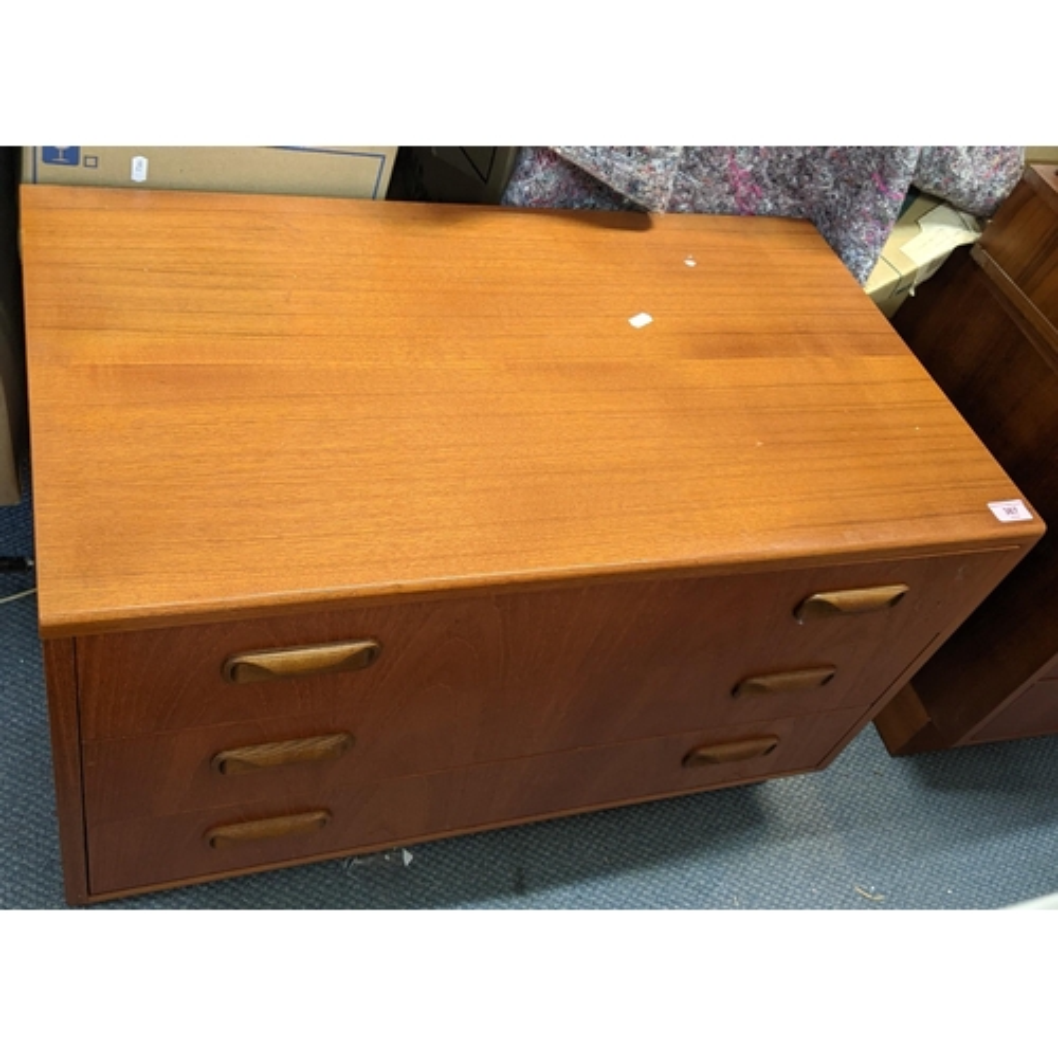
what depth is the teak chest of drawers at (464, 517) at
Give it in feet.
Roughly 4.2 ft.

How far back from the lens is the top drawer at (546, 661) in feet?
Roughly 4.5 ft.

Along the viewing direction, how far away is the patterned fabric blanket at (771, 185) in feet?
Roughly 5.4 ft.

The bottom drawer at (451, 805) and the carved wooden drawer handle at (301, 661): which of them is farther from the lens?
The bottom drawer.

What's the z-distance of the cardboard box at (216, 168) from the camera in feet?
Roughly 4.7 ft.

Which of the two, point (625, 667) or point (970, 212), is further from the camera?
Point (970, 212).

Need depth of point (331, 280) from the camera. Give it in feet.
Roughly 4.7 ft.

